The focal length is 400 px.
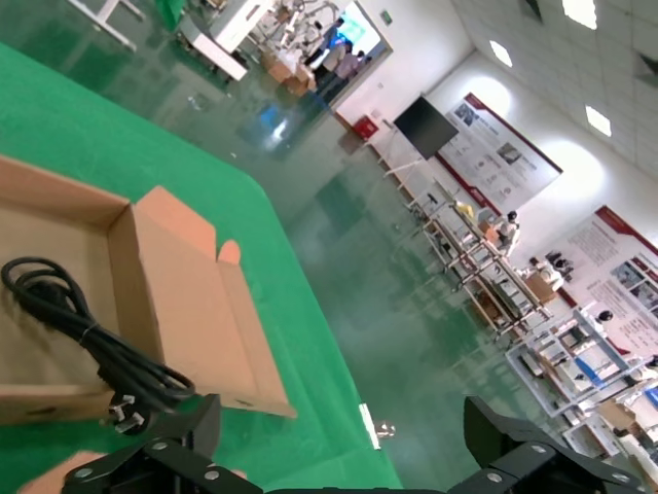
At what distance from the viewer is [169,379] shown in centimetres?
31.4

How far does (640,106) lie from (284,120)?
4.06m

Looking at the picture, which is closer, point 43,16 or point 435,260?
point 43,16

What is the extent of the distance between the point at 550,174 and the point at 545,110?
106.6 cm

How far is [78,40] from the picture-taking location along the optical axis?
2.77 metres

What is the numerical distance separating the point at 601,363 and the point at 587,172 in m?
2.57

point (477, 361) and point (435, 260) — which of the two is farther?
point (435, 260)

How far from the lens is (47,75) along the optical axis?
0.63 m

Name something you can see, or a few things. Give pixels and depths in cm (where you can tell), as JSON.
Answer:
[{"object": "shallow box", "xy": [176, 279], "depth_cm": 47.4}, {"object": "cable", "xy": [94, 333]}]

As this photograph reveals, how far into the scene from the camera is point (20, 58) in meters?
0.60

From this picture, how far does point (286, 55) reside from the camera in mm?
6154

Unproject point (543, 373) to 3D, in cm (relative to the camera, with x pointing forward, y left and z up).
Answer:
(415.2, -220.6, -129.2)

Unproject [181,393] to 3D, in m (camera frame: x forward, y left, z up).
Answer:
(0.306, 0.114, -0.111)

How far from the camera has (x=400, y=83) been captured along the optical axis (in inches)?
258.68

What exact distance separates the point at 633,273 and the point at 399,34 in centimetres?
470.2

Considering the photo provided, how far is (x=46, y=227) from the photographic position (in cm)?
43.5

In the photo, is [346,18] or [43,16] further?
[346,18]

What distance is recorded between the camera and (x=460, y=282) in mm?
4930
